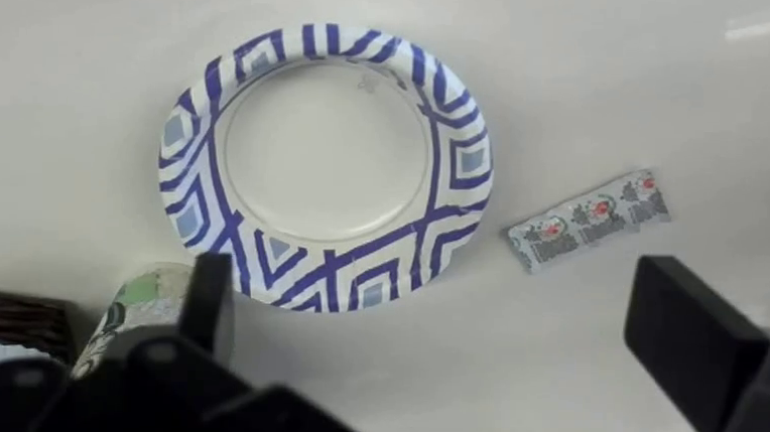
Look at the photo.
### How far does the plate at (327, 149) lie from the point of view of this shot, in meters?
0.357 meters

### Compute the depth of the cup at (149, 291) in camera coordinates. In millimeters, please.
379 millimeters

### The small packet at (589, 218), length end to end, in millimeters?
76 millimeters

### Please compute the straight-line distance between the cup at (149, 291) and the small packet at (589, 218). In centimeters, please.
22.5 centimeters

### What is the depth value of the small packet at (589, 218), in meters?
0.370 meters

